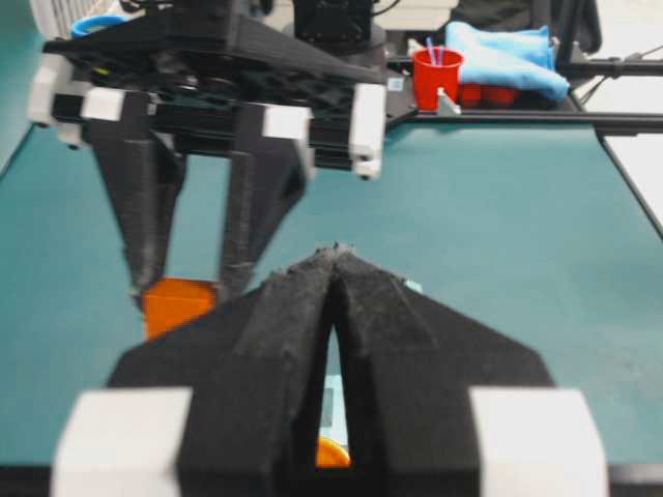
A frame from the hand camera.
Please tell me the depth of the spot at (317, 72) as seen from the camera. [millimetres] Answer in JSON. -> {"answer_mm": 229}
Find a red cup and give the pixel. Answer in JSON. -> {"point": [437, 77]}
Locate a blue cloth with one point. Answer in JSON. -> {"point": [508, 55]}
